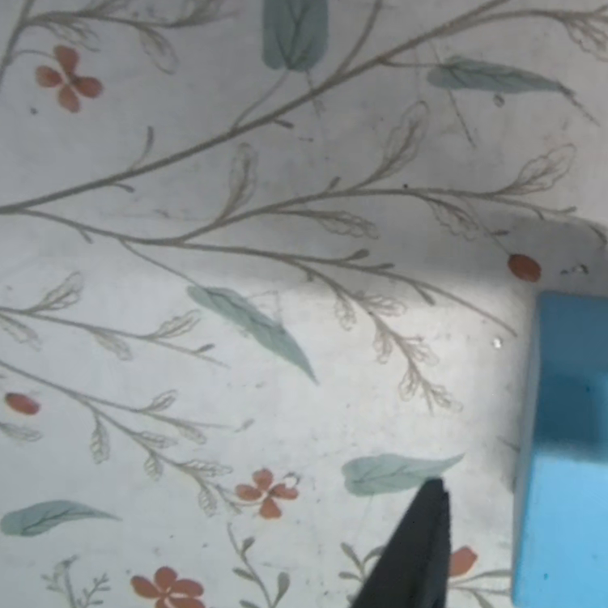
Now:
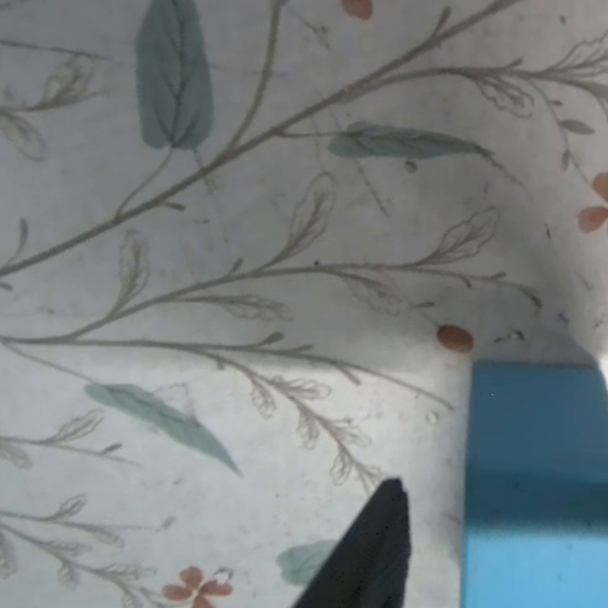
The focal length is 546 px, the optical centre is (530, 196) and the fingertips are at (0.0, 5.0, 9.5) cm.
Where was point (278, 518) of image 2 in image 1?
[346, 428]
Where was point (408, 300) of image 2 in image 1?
[484, 227]
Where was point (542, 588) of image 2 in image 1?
[594, 511]
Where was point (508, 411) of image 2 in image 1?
[568, 342]
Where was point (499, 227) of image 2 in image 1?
[574, 163]
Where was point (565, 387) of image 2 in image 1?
out of view
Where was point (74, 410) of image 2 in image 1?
[175, 309]
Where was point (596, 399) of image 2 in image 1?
out of view
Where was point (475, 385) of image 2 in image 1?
[539, 314]
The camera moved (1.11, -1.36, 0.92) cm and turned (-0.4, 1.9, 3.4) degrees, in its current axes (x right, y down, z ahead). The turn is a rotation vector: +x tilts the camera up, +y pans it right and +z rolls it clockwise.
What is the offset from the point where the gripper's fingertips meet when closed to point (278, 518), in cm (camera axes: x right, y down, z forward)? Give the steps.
In image 1: (346, 428)
Lens distortion: small
Corrected for the turn = (346, 428) rotated by (0.4, -1.9, -3.4) degrees = (340, 437)
Shift in y = 437 - 518 = -81 px
Pixels from centre = 437 - 196 = 241 px
Depth = (focal length · move down - pixels from centre · move ahead) / shift = (546 · (-1.36) - 241 · 0.92) / (-81) = (-742.56 - 221.72) / (-81) = -964.28 / (-81) = 11.9 cm
Right of the camera ≈ -5.5 cm
Down from the camera ≈ 6.6 cm
Offset = (right, down, depth) - fingertips = (-5.5, 6.6, 11.9) - (0.0, 5.0, 9.5) = (-5.5, 1.6, 2.4) cm
Between the fingers? no
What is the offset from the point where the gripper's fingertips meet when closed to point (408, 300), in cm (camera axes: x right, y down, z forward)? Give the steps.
In image 1: (484, 227)
Lens distortion: small
Corrected for the turn = (484, 227) rotated by (0.4, -1.9, -3.4) degrees = (468, 226)
Shift in y = 226 - 300 = -74 px
Pixels from centre = 226 - 196 = 30 px
Depth = (focal length · move down - pixels from centre · move ahead) / shift = (546 · (-1.36) - 30 · 0.92) / (-74) = (-742.56 - 27.6) / (-74) = -770.16 / (-74) = 10.4 cm
Right of the camera = (x - centre x) · depth / focal length = (408 - 530) · 10.4 / 546 = -2.3 cm
Down from the camera = (y - centre y) · depth / focal length = (300 - 196) · 10.4 / 546 = 2.0 cm
Offset = (right, down, depth) - fingertips = (-2.3, 2.0, 10.4) - (0.0, 5.0, 9.5) = (-2.3, -3.0, 0.9) cm
Between the fingers? no
